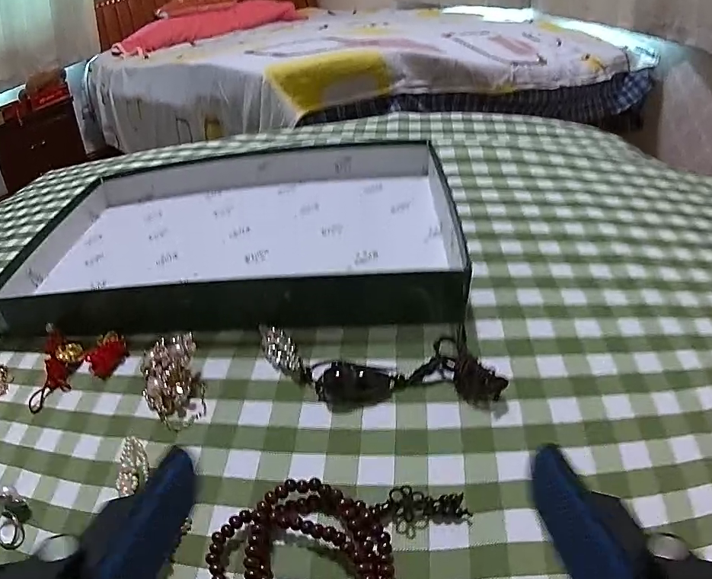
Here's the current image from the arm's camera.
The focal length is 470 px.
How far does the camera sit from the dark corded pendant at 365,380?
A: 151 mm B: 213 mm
B
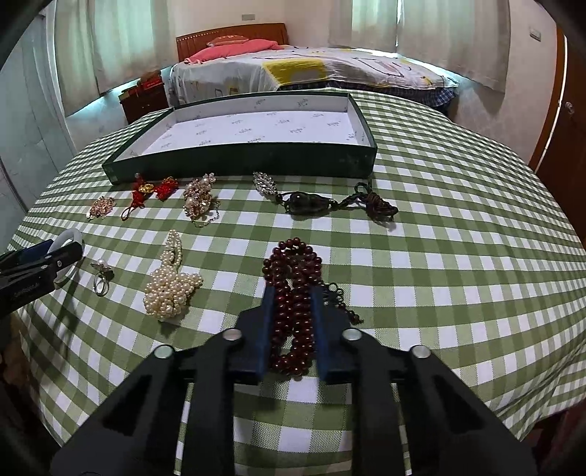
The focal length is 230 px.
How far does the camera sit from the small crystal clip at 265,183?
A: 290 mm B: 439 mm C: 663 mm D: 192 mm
D
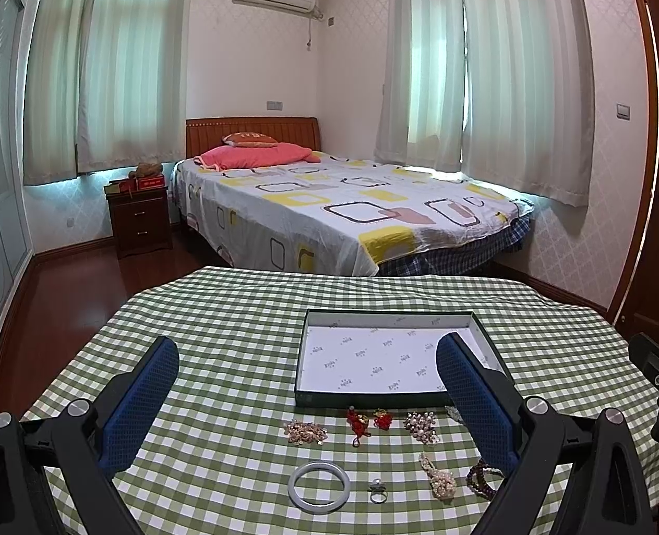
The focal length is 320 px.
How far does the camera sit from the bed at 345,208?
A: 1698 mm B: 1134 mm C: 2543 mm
B
